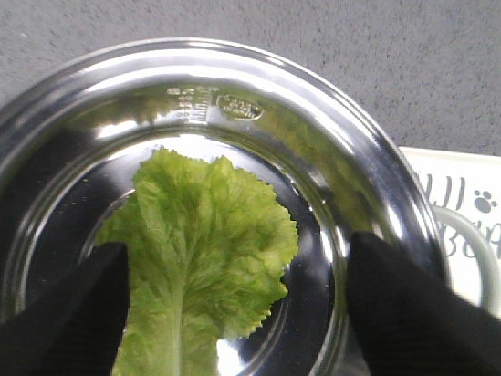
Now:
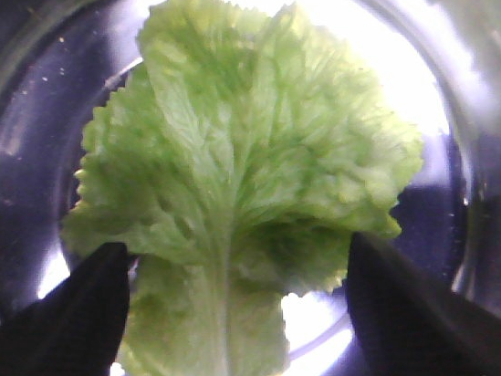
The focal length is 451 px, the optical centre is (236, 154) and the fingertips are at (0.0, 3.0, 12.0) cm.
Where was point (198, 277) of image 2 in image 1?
[163, 322]
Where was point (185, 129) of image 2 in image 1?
[157, 230]
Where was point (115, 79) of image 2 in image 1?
[116, 203]
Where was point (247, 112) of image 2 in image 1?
[195, 220]
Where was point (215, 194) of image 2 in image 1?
[174, 270]
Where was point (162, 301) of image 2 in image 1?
[141, 338]
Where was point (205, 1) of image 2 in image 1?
[172, 157]
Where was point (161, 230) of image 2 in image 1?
[141, 292]
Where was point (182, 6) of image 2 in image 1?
[158, 161]
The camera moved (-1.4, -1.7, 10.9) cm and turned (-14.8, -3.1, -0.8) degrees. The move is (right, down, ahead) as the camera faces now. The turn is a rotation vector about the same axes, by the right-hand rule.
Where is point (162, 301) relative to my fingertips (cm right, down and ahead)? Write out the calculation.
Same point in image 1: (141, 338)
Lens distortion: small
Without the rotation = (141, 338) rotated by (14.8, 3.1, 0.8) degrees = (170, 210)
Parallax in y = 210 − 301 = -91 px
Pixels from centre = 210 − 154 = 56 px
Depth = (focal length × move down − pixels from centre × move ahead) / parallax = (451 × (-1.7) − 56 × 10.9) / (-91) = (-766.7 − 610.4) / (-91) = -1377.1 / (-91) = 15.1 cm
Right of the camera = (x − centre x) × depth / focal length = (162 − 236) × 15.1 / 451 = -2.5 cm
Down from the camera = (y − centre y) × depth / focal length = (301 − 154) × 15.1 / 451 = 4.9 cm
Offset = (right, down, depth) − fingertips = (-2.5, 4.9, 15.1) − (0.0, 3.0, 12.0) = (-2.5, 1.9, 3.1) cm
Between the fingers? no
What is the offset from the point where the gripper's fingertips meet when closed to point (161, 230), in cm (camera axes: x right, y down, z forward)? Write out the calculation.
Same point in image 1: (141, 292)
Lens distortion: small
Without the rotation = (141, 292) rotated by (14.8, 3.1, 0.8) degrees = (169, 170)
Parallax in y = 170 − 230 = -60 px
Pixels from centre = 170 − 154 = 16 px
Depth = (focal length × move down − pixels from centre × move ahead) / parallax = (451 × (-1.7) − 16 × 10.9) / (-60) = (-766.7 − 174.4) / (-60) = -941.1 / (-60) = 15.7 cm
Right of the camera = (x − centre x) × depth / focal length = (161 − 236) × 15.7 / 451 = -2.6 cm
Down from the camera = (y − centre y) × depth / focal length = (230 − 154) × 15.7 / 451 = 2.6 cm
Offset = (right, down, depth) − fingertips = (-2.6, 2.6, 15.7) − (0.0, 3.0, 12.0) = (-2.6, -0.4, 3.7) cm
Between the fingers? no
